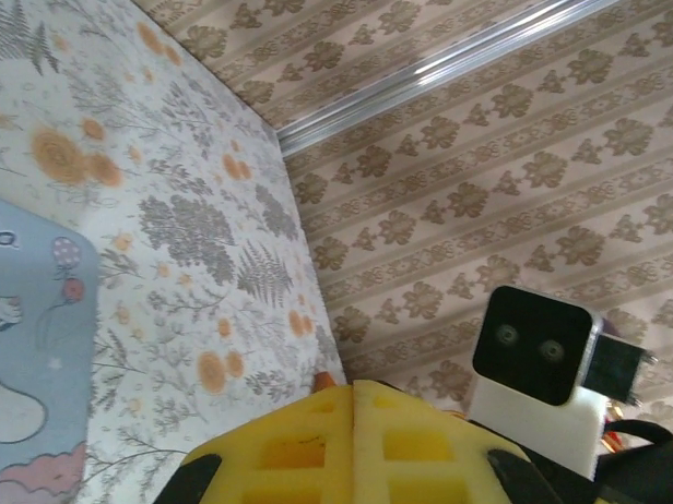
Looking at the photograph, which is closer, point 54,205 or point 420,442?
point 420,442

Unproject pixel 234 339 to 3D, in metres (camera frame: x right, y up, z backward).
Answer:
(-0.108, -0.093, -0.455)

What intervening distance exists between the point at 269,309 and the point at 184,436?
0.749 feet

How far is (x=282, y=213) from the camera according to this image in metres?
0.719

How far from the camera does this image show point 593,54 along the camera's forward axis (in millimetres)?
716

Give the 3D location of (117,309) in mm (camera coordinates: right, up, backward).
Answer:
(-167, -44, -326)

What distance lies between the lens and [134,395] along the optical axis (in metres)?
0.313

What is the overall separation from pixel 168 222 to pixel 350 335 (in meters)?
0.439

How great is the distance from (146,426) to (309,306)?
1.254 feet

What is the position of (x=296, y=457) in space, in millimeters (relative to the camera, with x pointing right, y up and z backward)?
(-7, -36, -74)

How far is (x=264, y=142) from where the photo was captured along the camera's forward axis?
76.6 centimetres

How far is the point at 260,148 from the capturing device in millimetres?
736

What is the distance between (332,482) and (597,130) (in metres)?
0.806

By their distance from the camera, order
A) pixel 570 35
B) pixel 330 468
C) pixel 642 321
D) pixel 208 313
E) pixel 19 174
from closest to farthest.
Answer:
1. pixel 330 468
2. pixel 19 174
3. pixel 208 313
4. pixel 642 321
5. pixel 570 35

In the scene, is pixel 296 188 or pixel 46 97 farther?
pixel 296 188

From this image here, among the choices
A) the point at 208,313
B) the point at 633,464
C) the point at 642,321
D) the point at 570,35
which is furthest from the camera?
the point at 570,35

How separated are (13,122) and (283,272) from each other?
1.271 ft

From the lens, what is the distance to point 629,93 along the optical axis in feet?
2.249

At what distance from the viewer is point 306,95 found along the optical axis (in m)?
0.792

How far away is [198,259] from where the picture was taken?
0.449 m

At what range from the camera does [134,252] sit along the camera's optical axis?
1.198 feet

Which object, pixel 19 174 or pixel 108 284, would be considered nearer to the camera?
pixel 19 174

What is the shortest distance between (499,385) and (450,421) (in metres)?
0.133
